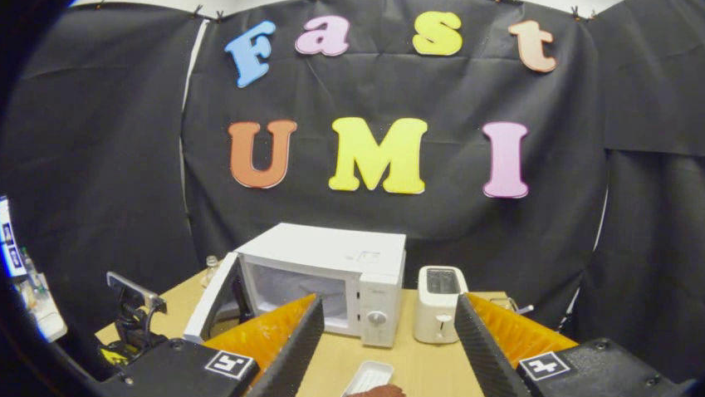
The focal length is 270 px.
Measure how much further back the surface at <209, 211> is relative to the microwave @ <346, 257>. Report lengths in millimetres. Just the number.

509

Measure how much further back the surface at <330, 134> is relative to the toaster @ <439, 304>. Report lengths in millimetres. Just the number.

468

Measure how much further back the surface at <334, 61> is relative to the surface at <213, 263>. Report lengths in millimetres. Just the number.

315

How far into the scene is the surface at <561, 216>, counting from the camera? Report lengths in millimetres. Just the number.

809

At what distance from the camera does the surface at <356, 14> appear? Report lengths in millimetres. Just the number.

895

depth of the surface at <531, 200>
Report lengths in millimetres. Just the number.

839

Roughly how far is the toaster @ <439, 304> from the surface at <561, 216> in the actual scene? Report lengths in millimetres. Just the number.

701

